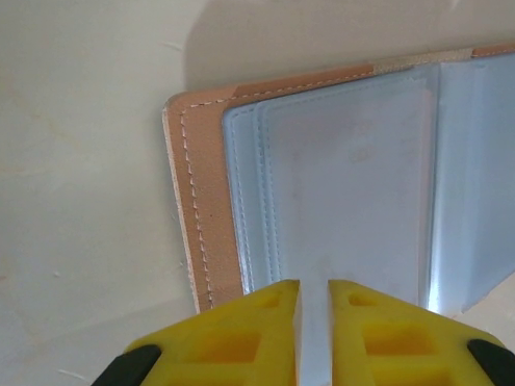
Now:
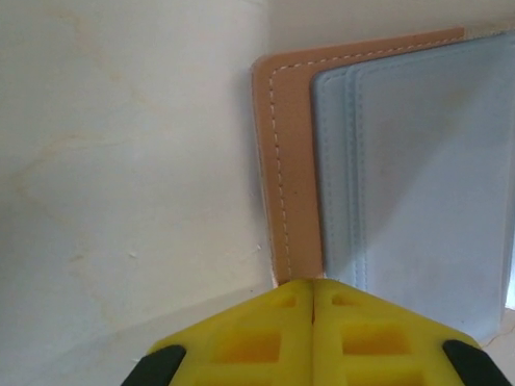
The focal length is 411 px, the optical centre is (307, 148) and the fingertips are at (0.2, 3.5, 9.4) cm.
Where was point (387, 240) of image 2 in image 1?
[301, 254]
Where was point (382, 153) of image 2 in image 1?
[292, 179]
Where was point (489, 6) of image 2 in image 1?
[401, 43]
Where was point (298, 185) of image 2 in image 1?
[213, 209]
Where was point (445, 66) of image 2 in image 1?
[353, 100]
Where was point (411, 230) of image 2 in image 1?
[325, 247]
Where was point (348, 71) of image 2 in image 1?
[255, 107]
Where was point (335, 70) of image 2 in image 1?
[244, 106]
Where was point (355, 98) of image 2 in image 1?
[262, 131]
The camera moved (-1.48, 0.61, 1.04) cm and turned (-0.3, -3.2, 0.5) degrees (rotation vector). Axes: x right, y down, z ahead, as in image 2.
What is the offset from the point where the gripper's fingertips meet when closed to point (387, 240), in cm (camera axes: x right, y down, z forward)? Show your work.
In image 1: (301, 254)
Lens distortion: small
With the camera's turn undone = (301, 254) rotated by (0.3, 3.2, -0.5) degrees = (325, 252)
Disparity in x = 325 - 387 = -62 px
Pixels from centre = 325 - 307 = 18 px
Depth = (focal length * move right - pixels from centre * move ahead) / disparity = (411 * (-1.48) - 18 * 1.04) / (-62) = (-608.28 - 18.72) / (-62) = -627 / (-62) = 10.1 cm
Right of the camera = (x - centre x) * depth / focal length = (387 - 307) * 10.1 / 411 = 2.0 cm
Down from the camera = (y - centre y) * depth / focal length = (240 - 148) * 10.1 / 411 = 2.3 cm
From the fingertips = (right, down, depth) - fingertips = (2.0, 2.3, 10.1) - (0.2, 3.5, 9.4) = (1.8, -1.2, 0.7) cm
Is that point where the fingertips would close? maybe
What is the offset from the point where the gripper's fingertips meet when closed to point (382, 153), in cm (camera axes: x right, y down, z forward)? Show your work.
In image 1: (292, 179)
Lens distortion: small
With the camera's turn undone = (292, 179) rotated by (0.3, 3.2, -0.5) degrees = (315, 177)
Disparity in x = 315 - 382 = -67 px
Pixels from centre = 315 - 307 = 8 px
Depth = (focal length * move right - pixels from centre * move ahead) / disparity = (411 * (-1.48) - 8 * 1.04) / (-67) = (-608.28 - 8.32) / (-67) = -616.6 / (-67) = 9.2 cm
Right of the camera = (x - centre x) * depth / focal length = (382 - 307) * 9.2 / 411 = 1.7 cm
Down from the camera = (y - centre y) * depth / focal length = (153 - 148) * 9.2 / 411 = 0.1 cm
From the fingertips = (right, down, depth) - fingertips = (1.7, 0.1, 9.2) - (0.2, 3.5, 9.4) = (1.5, -3.4, -0.2) cm
Is that point where the fingertips would close? no
